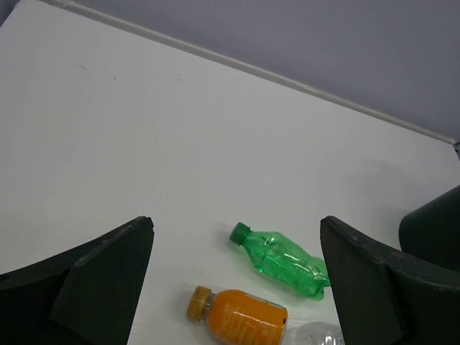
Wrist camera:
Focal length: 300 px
The horizontal offset in the image from the tool tip to the bottle at (x=245, y=321) is 0.2 centimetres to the right.
Distance from the fingertips to the cap at (x=240, y=231): 28.4 centimetres.
Ignoring sideways offset, the bottle at (x=245, y=321) is ahead of the fingertips along the tool axis by 1.8 centimetres.
